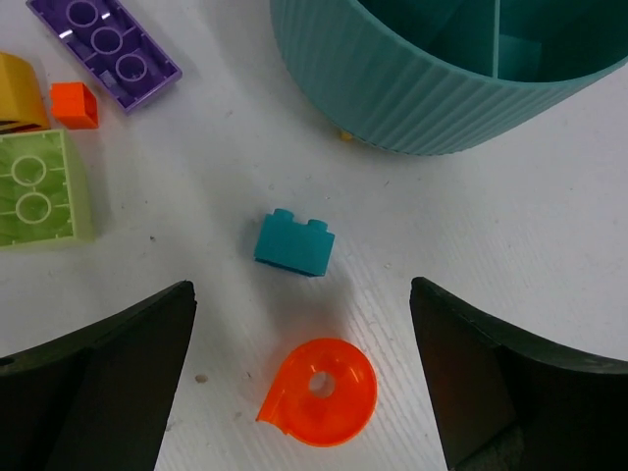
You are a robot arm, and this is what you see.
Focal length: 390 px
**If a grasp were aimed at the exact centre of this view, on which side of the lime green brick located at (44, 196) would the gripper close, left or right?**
Right

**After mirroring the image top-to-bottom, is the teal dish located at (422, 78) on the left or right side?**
Right

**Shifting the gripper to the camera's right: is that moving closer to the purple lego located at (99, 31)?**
No

